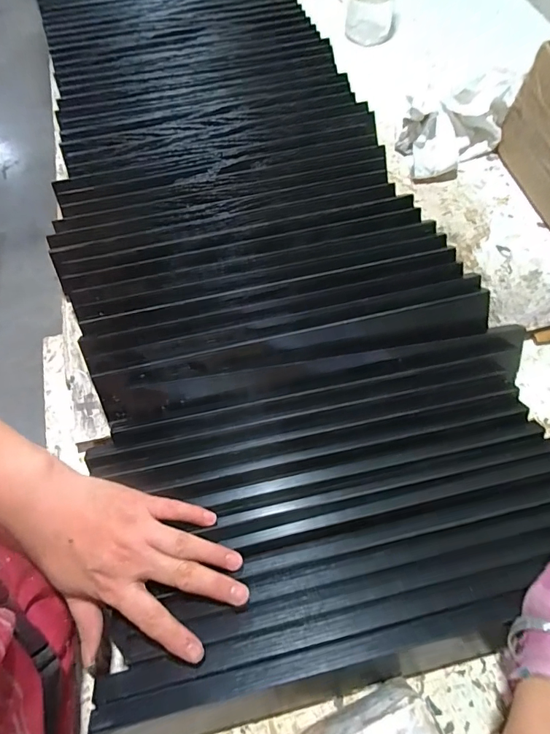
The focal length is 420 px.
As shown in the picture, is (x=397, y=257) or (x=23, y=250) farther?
(x=23, y=250)

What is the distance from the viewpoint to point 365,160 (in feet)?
1.627

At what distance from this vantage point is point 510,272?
0.485 metres

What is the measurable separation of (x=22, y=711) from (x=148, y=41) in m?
0.770

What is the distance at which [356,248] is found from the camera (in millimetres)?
438

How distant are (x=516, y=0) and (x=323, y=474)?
101.1 centimetres

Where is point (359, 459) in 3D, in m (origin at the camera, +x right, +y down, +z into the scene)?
(0.072, 0.079, 0.356)

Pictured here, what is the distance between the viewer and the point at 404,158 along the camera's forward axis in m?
0.568

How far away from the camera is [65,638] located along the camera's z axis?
294 millimetres

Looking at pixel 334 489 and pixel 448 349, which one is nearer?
pixel 334 489

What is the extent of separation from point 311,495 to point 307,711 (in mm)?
160

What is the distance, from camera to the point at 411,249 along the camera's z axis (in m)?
0.438

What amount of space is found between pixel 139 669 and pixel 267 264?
0.357 m

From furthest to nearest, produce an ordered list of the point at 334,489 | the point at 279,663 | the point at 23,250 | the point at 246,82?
the point at 23,250
the point at 246,82
the point at 334,489
the point at 279,663

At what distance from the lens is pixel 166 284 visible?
0.419 metres

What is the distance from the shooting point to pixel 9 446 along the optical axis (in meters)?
0.287

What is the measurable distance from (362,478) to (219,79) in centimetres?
56.7

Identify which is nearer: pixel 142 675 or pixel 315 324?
pixel 142 675

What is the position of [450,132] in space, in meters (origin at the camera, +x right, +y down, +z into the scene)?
(0.227, -0.303, 0.537)

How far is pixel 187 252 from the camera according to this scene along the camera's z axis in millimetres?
439

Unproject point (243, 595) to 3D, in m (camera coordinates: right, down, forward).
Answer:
(-0.023, 0.165, 0.301)

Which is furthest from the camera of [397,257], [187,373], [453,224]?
[453,224]

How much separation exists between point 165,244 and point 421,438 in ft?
1.056
